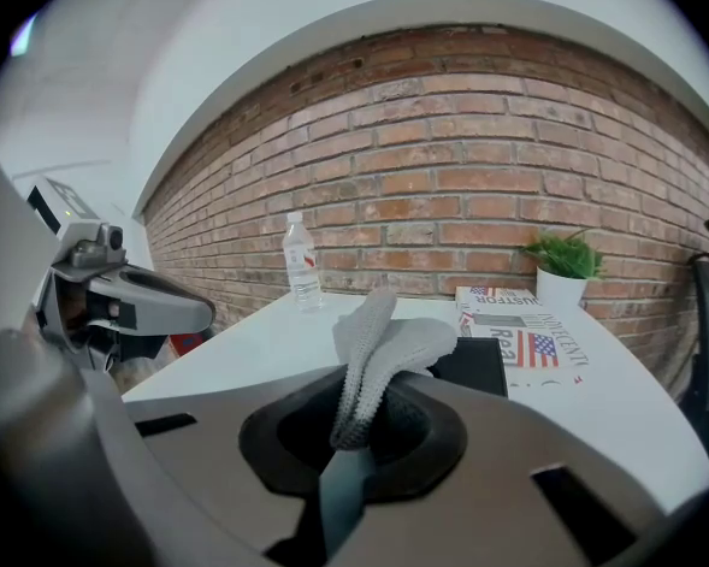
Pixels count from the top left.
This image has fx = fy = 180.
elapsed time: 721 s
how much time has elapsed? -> 721 s
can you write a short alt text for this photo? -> a gripper holds a cloth above a table in front of a brick wall.
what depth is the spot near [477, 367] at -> 11.0 centimeters.
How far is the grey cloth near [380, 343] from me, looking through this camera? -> 9.9 centimeters.
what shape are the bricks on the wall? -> rectangular
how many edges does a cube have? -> 12 edges
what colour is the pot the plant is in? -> white
